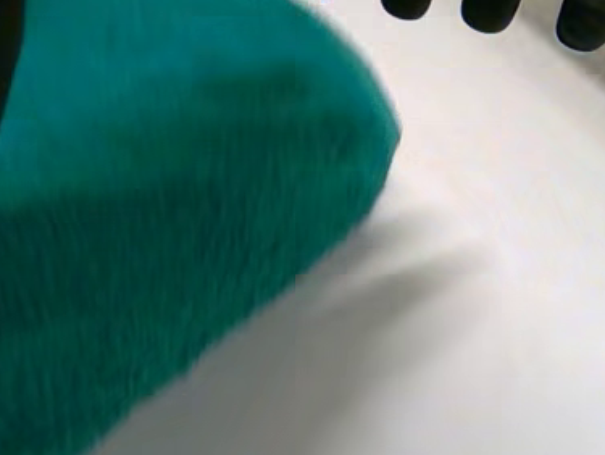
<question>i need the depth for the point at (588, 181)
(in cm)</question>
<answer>39.6</answer>
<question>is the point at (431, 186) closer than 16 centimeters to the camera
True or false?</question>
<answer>False.</answer>
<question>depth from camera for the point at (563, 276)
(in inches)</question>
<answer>11.5</answer>
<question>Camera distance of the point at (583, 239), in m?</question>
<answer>0.329</answer>
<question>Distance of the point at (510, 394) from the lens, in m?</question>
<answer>0.215</answer>
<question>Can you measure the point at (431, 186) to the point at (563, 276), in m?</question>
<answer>0.073</answer>
